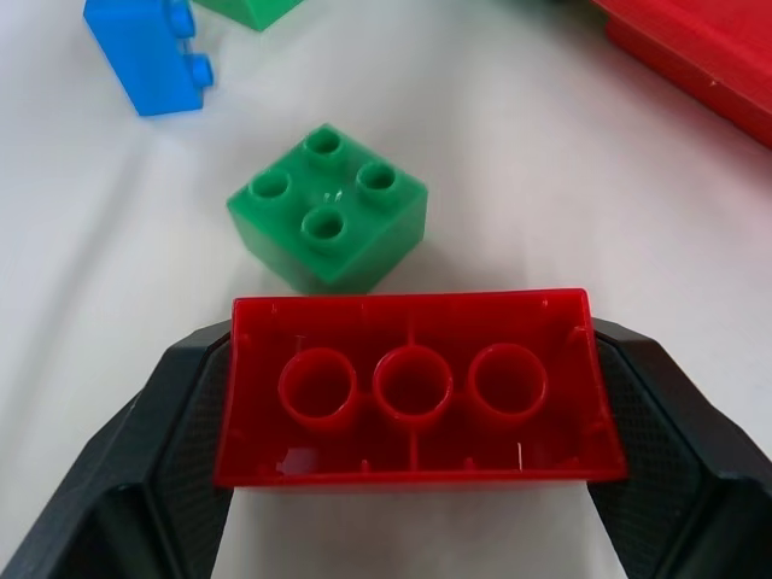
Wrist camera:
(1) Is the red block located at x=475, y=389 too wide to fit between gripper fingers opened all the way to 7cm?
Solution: no
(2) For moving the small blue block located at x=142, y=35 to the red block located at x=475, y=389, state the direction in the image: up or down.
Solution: down
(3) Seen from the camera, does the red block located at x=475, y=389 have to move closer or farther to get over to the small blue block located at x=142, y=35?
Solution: farther
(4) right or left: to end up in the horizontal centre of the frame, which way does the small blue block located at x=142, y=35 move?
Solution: right
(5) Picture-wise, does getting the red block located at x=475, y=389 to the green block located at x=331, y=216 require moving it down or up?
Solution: up
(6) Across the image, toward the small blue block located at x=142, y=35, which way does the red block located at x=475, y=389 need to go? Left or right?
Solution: left
